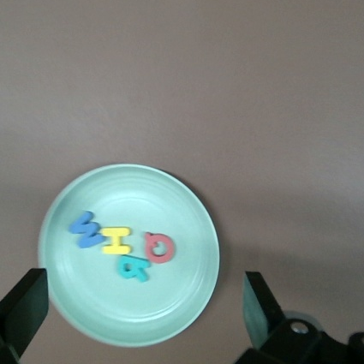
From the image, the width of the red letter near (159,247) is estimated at 33 millimetres.
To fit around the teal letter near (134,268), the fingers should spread 32 millimetres.
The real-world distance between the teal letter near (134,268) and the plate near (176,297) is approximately 58 millimetres.
